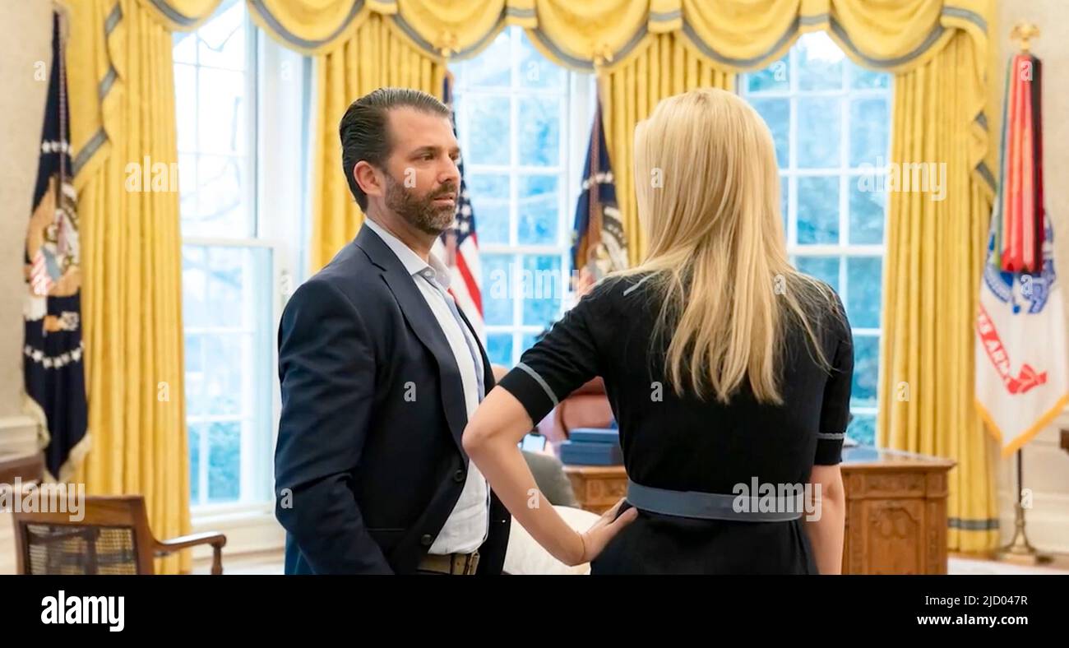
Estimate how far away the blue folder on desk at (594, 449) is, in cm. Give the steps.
Endpoints: (559, 448), (620, 447)
True size ~ 25.7 cm
Apparent size = sqrt((620 - 559)**2 + (448 - 447)**2) = 61 px
Focal length ~ 1120 px
Depth = focal length * true size / apparent size = 1120 * 25.7 / 61 = 471.9 cm
